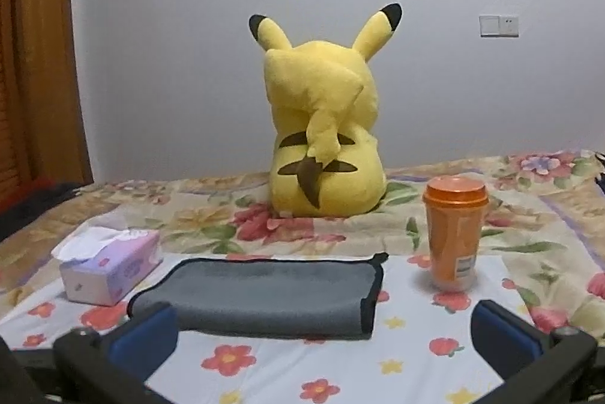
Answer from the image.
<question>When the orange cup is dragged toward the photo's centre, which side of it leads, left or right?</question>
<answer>left</answer>
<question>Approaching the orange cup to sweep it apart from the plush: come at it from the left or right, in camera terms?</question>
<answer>left</answer>
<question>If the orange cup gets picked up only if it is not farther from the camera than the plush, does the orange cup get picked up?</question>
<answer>yes</answer>
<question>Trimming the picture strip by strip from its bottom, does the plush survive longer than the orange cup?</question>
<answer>yes</answer>
